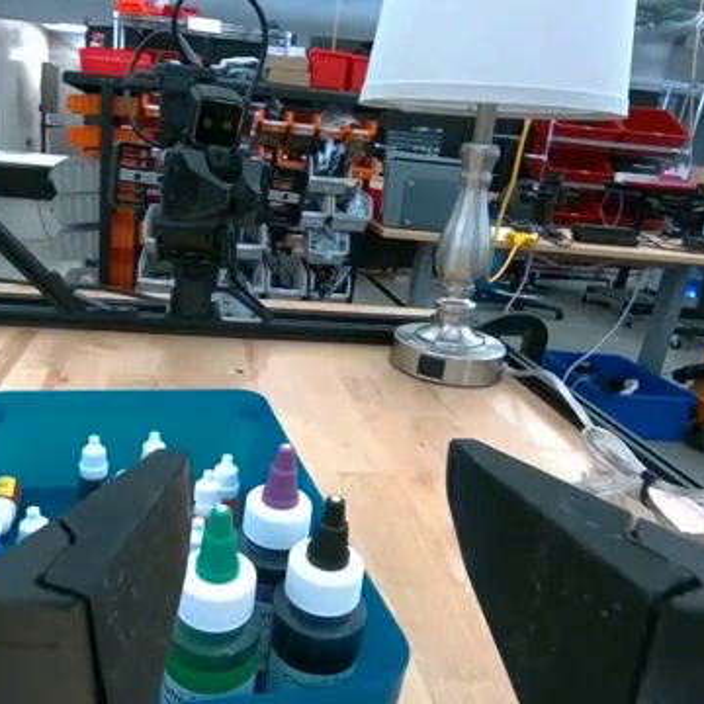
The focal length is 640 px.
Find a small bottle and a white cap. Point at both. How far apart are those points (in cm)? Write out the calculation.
Small bottle: at (4, 489), depth: about 36.5 cm
White cap: at (325, 593), depth: about 21.4 cm
Gap across the image: about 16.9 cm
Depth gap = 36.5 - 21.4 = 15.1 cm
Straight-line distance = sqrt(gap across the image^2 + depth gap^2) = sqrt(16.9^2 + 15.1^2) = 22.7 cm
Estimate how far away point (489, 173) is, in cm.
65.9
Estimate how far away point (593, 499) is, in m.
0.08
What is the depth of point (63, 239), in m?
3.13
